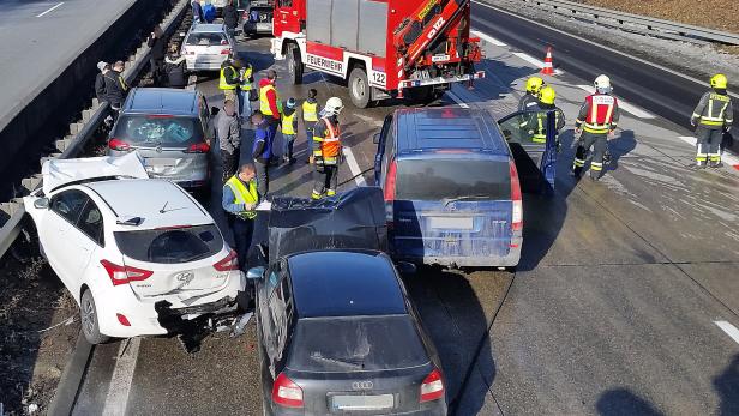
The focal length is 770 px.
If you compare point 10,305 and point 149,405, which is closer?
point 149,405

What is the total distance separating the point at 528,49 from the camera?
28.3 metres

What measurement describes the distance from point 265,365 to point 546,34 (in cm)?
2905

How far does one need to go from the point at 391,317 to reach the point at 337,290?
574 millimetres

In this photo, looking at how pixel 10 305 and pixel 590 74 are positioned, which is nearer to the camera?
pixel 10 305

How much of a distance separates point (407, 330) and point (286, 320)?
103 cm

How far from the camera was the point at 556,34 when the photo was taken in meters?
33.0

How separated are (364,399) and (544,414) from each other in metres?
2.07

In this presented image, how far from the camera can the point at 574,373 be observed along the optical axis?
779cm

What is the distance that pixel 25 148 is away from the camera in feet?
43.4

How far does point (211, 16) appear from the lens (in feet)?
99.8

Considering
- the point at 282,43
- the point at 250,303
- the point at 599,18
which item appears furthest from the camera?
the point at 599,18

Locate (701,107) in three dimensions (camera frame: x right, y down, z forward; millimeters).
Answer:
(6154, -1870, 14336)

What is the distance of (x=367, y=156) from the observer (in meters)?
15.0

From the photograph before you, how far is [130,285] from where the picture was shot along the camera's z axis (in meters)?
7.66

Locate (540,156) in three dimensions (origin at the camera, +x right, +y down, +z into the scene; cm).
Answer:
(271, -82, 1224)

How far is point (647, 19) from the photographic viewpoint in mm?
32062

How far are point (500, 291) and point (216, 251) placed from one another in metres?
3.57

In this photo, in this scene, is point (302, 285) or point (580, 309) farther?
point (580, 309)

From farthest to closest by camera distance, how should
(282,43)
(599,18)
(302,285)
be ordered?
(599,18) → (282,43) → (302,285)

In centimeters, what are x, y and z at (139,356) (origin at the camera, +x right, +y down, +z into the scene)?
(-239, 155, 803)

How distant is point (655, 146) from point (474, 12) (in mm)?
25631

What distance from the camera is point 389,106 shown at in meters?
19.6
